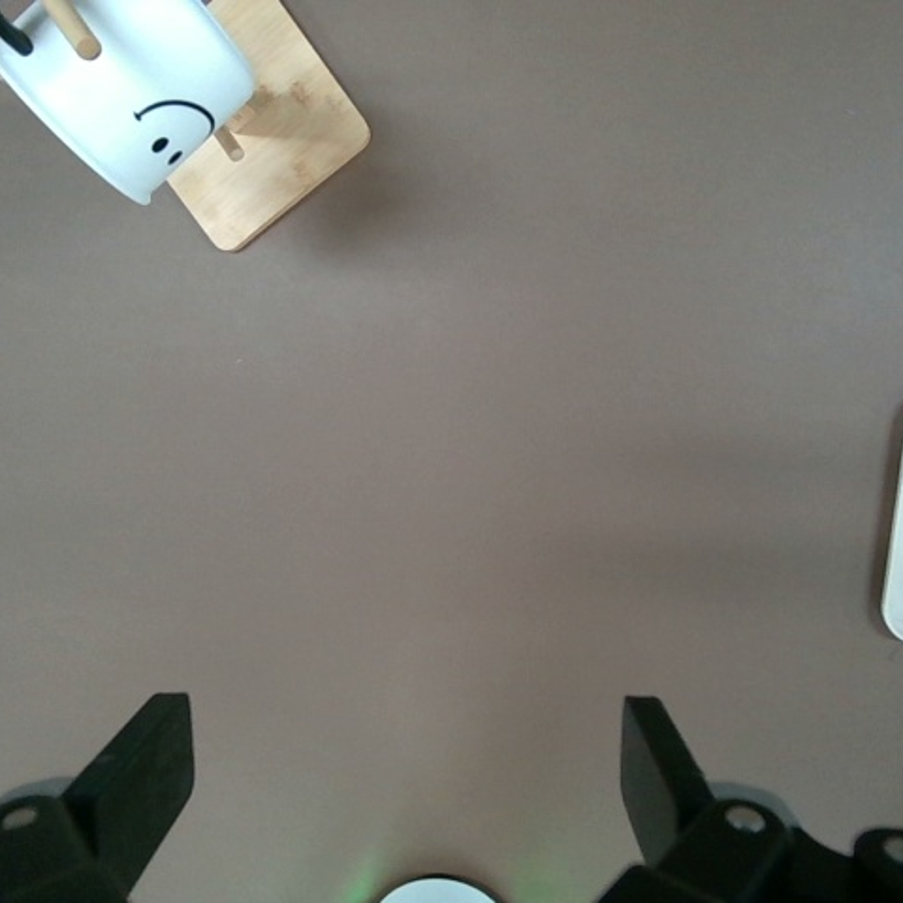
Q1. To keep a napkin apart from the mug located at (x=170, y=76), which side of the photo, left or right, should it be placed on?
A1. right

Q2. To shrink the gap between the black handle located at (x=10, y=29) and the mug located at (x=170, y=76), which way in the picture should the black handle located at (x=10, y=29) be slid, left or right?
A2. right

